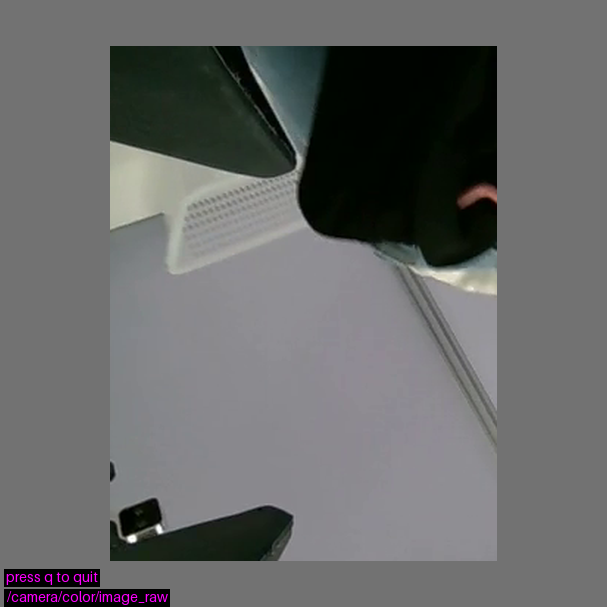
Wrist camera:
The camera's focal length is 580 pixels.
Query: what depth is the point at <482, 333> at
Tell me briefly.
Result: Somewhere near 104.0 centimetres.
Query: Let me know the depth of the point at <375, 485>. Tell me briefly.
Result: Estimated at 99.7 centimetres.
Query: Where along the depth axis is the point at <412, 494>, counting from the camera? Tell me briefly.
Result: The camera is 100.9 centimetres from the point at <412, 494>.
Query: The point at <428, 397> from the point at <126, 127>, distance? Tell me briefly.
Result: My estimate is 102.4 centimetres.
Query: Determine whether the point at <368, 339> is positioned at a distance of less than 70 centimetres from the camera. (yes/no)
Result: No.
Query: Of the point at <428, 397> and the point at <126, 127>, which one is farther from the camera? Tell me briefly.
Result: The farther one is the point at <428, 397>.
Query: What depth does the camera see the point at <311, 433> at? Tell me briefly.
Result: The depth is 99.5 centimetres.
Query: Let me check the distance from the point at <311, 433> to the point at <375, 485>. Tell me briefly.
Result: About 15.0 centimetres, straight-line.
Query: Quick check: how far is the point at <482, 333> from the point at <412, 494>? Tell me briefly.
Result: 32.3 centimetres or so.
